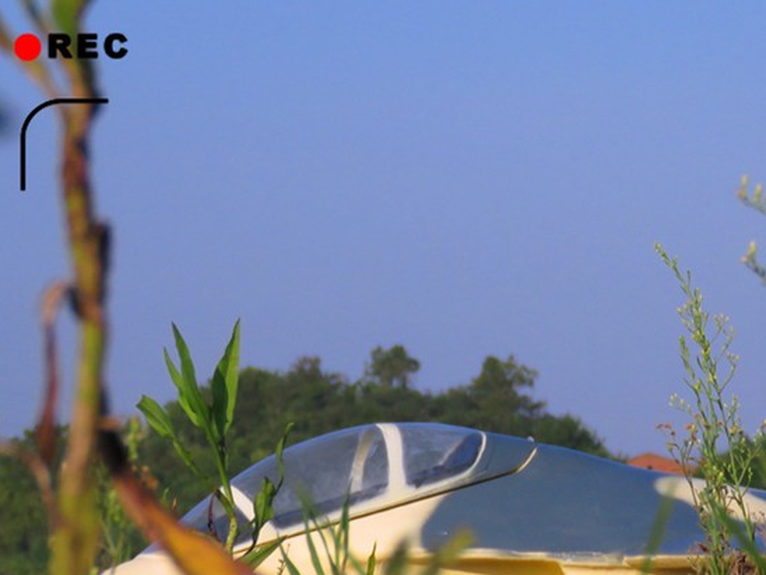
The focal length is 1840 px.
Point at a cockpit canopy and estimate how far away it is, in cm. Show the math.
Pixel: (359, 473)
Edge pixels: (181, 518), (530, 442)
Span in pixels = √((530 - 181)² + (518 - 442)²) = 357 px
True span ≈ 33.9 cm
Depth = focal length · true span / span in pixels = 1840 · 33.9 / 357 = 174.7 cm
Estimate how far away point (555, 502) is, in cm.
178.2
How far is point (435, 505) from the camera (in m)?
1.74
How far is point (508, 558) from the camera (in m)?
1.73
